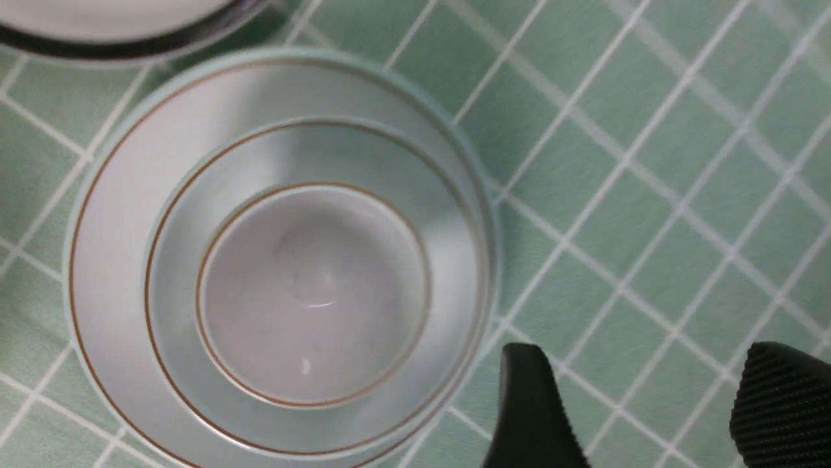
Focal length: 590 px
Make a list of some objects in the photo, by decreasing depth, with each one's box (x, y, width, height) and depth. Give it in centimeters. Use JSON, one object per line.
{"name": "green checkered tablecloth", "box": [0, 0, 831, 468], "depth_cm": 29.0}
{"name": "white cup", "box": [197, 184, 233, 225], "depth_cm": 26.4}
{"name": "white plate", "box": [145, 118, 343, 338], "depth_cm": 25.1}
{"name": "white plate", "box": [64, 49, 437, 419], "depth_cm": 23.2}
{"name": "white plate", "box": [0, 0, 267, 61], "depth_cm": 21.7}

